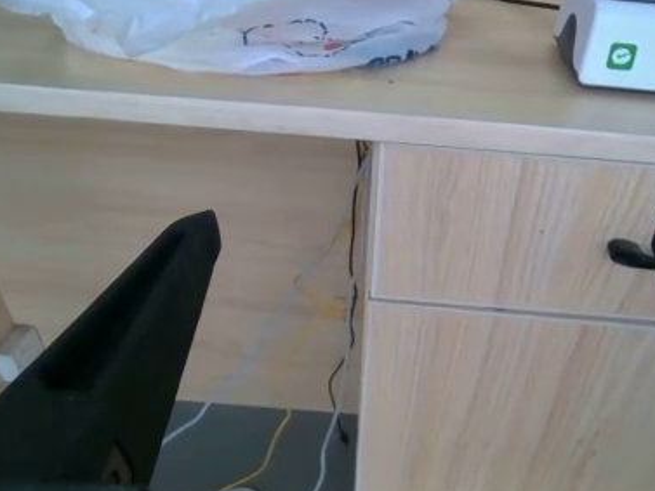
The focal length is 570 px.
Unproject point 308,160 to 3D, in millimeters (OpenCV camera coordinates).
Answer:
(-27, -130, 893)

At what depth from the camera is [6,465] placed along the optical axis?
0.237 ft

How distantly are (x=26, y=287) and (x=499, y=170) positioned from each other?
3.599 ft

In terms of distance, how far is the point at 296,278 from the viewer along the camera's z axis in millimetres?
1048

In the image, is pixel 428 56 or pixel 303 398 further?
pixel 303 398

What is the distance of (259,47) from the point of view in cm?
37.7

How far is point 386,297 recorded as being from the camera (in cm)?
44.4

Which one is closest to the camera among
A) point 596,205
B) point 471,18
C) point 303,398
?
point 596,205

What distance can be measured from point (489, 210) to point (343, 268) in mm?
641

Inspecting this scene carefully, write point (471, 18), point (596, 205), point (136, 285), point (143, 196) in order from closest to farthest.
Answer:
1. point (136, 285)
2. point (596, 205)
3. point (471, 18)
4. point (143, 196)

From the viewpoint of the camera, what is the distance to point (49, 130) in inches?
37.52

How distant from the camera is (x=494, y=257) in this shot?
0.40 m

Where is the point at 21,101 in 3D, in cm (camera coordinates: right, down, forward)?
(-19.7, -9.4, 39.6)

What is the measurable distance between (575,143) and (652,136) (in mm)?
46

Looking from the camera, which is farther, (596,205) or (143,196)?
(143,196)

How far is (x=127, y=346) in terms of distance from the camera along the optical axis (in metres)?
0.09

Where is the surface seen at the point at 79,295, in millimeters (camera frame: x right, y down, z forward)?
(-484, 101, 1185)

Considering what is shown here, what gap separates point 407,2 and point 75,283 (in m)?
0.96

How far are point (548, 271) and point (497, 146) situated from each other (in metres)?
0.11

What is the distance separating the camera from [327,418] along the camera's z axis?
1.23m

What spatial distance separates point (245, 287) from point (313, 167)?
30.2 centimetres

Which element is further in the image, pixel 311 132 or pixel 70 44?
pixel 70 44

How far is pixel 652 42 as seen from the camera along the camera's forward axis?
0.35 metres
